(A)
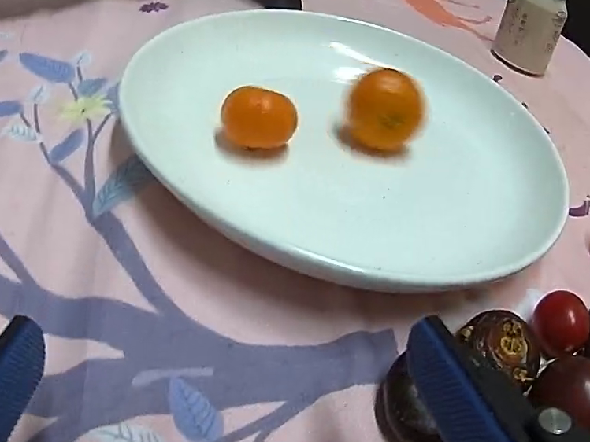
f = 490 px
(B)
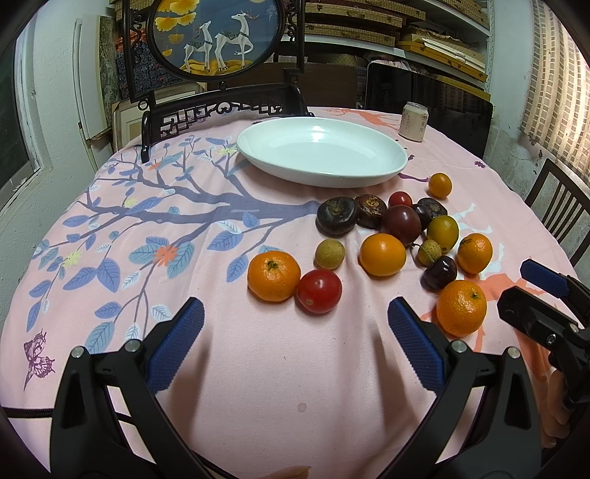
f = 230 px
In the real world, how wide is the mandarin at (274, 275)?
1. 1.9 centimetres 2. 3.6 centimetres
2. 3.6 centimetres
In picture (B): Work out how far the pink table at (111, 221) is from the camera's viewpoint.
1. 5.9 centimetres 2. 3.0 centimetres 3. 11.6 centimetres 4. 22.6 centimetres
4. 22.6 centimetres
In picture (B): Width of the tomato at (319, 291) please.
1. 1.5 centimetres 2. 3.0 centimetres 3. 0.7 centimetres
2. 3.0 centimetres
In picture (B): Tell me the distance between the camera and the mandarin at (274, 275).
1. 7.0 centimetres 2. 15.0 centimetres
2. 15.0 centimetres
